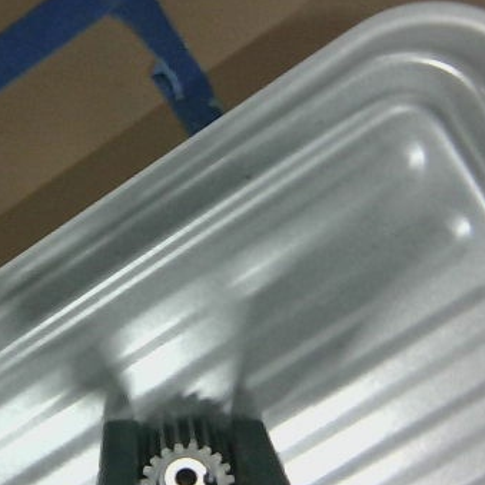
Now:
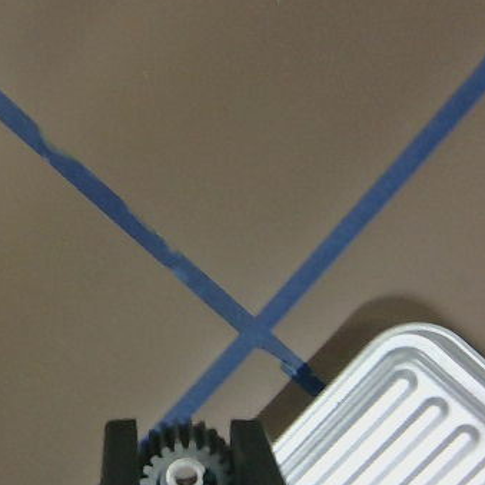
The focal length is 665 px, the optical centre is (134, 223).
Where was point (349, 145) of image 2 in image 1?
out of view
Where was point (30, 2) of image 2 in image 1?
out of view
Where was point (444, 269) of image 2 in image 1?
out of view
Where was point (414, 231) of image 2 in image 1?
out of view
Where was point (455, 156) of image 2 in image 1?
out of view
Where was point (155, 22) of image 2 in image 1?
out of view
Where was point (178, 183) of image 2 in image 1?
out of view
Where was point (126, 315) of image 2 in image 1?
out of view
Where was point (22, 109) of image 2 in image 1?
out of view
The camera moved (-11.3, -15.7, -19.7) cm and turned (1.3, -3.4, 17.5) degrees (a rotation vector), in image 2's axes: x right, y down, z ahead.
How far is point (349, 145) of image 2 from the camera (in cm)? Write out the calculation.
Match in image 1: out of view, so can't triangulate
Depth ≈ 32.0 cm
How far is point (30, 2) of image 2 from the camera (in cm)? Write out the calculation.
Match in image 1: out of view, so can't triangulate
Depth ≈ 31.8 cm
